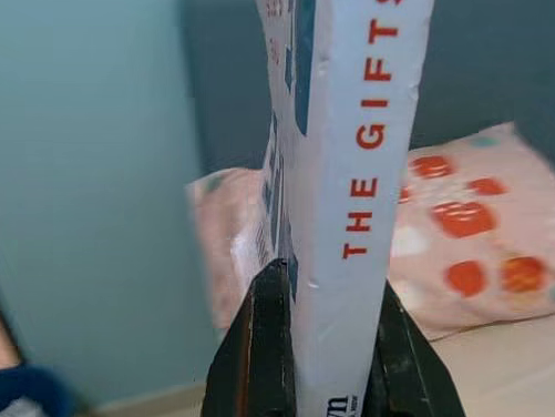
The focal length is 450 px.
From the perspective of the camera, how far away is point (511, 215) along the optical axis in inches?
26.47

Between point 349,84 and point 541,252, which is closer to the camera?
point 349,84

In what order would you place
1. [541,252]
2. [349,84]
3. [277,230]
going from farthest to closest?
[541,252] → [277,230] → [349,84]

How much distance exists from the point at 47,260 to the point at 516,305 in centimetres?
79.8

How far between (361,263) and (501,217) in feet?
2.246

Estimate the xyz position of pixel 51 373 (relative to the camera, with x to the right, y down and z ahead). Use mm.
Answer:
(-433, 315, 840)

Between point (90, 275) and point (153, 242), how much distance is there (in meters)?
0.141

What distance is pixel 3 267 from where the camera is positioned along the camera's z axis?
81.9 cm

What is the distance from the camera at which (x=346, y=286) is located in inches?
2.44

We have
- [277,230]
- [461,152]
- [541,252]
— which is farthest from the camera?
[461,152]

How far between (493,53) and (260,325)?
91.5 cm

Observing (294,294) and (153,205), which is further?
(153,205)

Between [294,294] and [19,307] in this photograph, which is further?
[19,307]

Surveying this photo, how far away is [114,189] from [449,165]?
0.584 metres

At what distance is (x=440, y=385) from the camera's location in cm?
6.6

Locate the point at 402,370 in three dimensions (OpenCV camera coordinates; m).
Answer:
(0.019, 0.024, 0.067)

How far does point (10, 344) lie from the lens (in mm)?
880

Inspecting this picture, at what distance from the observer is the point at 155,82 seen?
75.8cm

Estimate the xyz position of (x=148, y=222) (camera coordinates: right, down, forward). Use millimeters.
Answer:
(-247, 27, 856)

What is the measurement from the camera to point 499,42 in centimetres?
83.1

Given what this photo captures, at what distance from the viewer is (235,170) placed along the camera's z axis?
767 millimetres

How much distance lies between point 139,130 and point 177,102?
8.3 centimetres

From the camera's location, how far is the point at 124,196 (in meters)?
0.821
